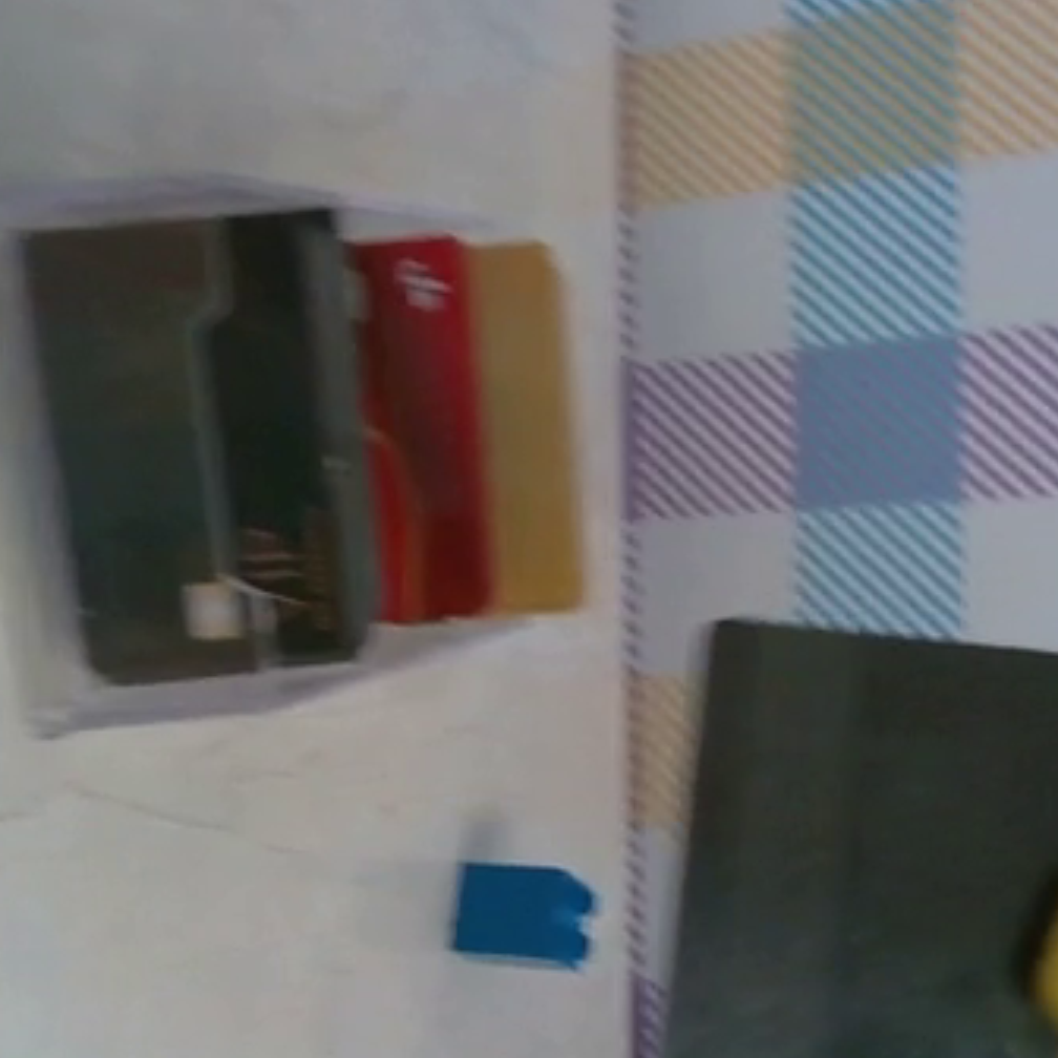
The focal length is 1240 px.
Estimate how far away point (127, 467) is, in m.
0.241
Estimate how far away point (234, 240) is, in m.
0.232
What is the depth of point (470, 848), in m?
0.451
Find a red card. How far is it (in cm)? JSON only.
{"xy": [420, 373], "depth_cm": 28.1}
